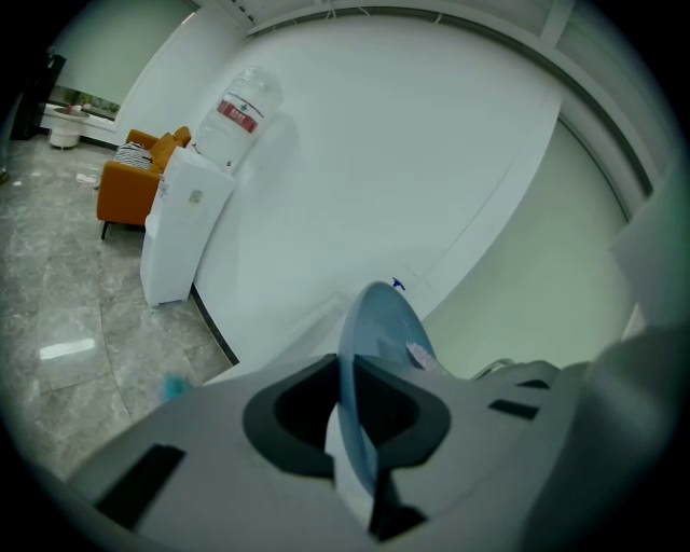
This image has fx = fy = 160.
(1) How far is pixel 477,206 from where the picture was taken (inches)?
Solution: I'd estimate 15.8 in.
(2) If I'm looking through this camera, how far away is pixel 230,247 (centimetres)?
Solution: Roughly 72.4 cm.
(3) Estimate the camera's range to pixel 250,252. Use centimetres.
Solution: Depth: 67.8 cm.
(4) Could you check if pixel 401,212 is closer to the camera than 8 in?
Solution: no
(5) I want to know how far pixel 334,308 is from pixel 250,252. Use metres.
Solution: Close to 0.497 m.
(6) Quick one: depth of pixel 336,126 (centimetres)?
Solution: The camera is 52.7 cm from pixel 336,126.
